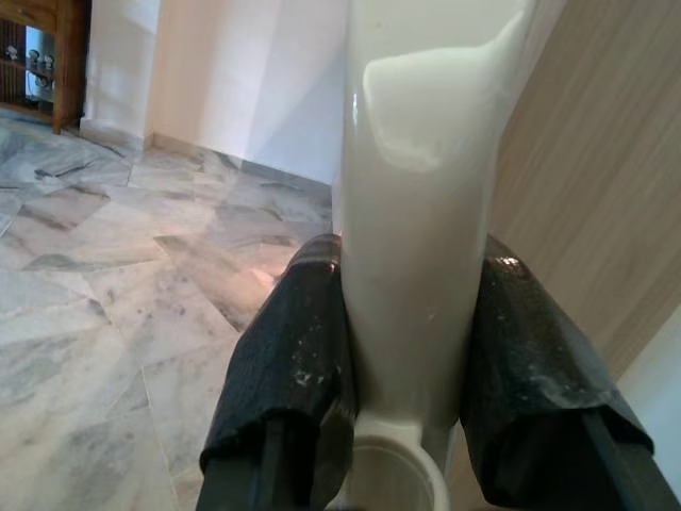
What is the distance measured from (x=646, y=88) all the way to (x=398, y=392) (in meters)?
0.745

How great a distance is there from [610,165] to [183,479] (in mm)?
979

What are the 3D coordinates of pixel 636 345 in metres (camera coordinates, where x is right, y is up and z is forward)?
(0.567, -0.182, 0.826)

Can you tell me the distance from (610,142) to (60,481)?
1125 millimetres

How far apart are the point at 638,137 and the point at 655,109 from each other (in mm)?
43

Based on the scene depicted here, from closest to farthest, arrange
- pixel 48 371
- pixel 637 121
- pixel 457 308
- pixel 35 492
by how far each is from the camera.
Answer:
pixel 457 308, pixel 637 121, pixel 35 492, pixel 48 371

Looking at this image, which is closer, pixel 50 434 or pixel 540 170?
pixel 540 170

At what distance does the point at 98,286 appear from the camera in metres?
1.330

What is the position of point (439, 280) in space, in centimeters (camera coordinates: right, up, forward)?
(1.4, -0.4, 6.0)

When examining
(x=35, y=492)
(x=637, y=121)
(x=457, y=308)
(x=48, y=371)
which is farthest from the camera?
(x=48, y=371)

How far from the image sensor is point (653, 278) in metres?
0.771

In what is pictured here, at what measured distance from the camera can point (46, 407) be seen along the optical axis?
36.90 inches

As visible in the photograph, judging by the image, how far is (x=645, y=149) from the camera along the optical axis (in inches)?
25.87

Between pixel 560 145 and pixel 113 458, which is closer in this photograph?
pixel 560 145

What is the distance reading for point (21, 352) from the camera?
1.038 meters

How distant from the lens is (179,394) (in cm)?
107.6

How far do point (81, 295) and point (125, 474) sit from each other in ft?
2.017

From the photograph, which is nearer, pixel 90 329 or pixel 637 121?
pixel 637 121

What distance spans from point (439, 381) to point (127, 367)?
120.6 cm

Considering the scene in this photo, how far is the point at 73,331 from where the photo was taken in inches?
45.17

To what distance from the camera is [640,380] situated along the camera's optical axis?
85.4 cm

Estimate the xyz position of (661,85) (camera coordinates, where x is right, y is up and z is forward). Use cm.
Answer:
(45.7, 23.4, 61.8)

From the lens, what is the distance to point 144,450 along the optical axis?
920 millimetres
